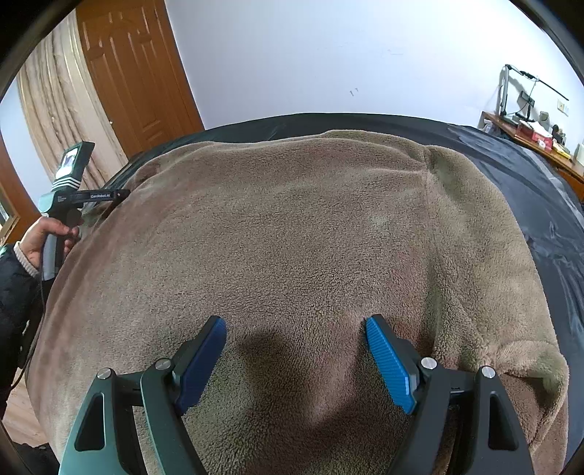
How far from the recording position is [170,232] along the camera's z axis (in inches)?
7.65

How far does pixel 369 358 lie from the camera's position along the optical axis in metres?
0.103

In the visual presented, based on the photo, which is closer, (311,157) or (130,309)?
(130,309)

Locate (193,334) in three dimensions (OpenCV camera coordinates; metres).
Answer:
(-0.063, 0.049, 0.126)

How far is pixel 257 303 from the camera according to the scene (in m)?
0.134

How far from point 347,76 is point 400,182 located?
4.579 ft

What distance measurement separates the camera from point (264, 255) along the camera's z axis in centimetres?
15.6

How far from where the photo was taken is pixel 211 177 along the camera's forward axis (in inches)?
9.20

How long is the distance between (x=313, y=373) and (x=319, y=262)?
0.226 feet

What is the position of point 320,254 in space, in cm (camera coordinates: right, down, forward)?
(1.7, -0.1, 14.9)

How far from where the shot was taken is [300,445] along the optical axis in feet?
0.263

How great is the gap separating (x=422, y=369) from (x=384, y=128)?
0.377 metres

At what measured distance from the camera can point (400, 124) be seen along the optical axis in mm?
326

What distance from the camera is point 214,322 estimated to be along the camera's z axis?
101 millimetres

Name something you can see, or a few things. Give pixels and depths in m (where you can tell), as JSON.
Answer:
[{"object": "cluttered wooden bench", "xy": [557, 159]}, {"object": "brown fleece garment", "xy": [292, 238], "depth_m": 0.162}]

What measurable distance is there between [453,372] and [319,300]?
0.083 metres

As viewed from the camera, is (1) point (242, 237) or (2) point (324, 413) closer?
(2) point (324, 413)

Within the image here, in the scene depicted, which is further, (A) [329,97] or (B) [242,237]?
(A) [329,97]
